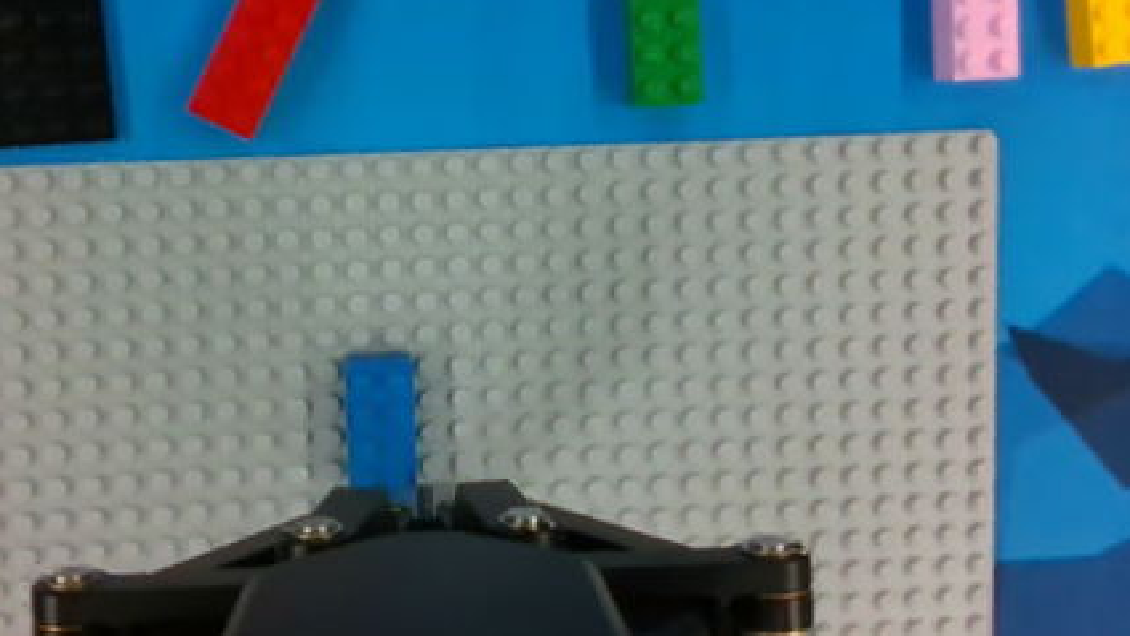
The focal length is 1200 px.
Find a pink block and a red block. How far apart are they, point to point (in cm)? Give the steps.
Pink block: pixel (971, 9), depth ≈ 28.2 cm
Red block: pixel (267, 27), depth ≈ 26.8 cm
Gap in the image plane ≈ 16.3 cm
Depth gap = 28.2 − 26.8 = 1.4 cm
Total distance = √(gap in the image plane² + depth gap²) = √(16.3² + 1.4²) = 16.4 cm
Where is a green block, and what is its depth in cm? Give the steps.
Position in the image: (663, 38)
Edges: (626, 40), (700, 34)
Apparent size = √((700 − 626)² + (40 − 34)²) = 74 px
True size ≈ 1.7 cm
Distance from the camera = focal length × true size ÷ apparent size = 1200 × 1.7 ÷ 74 = 27.6 cm
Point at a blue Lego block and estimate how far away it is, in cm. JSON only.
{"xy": [381, 421], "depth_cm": 27.9}
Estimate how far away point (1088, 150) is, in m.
0.29
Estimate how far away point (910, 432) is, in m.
0.30
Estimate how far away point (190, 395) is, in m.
0.28
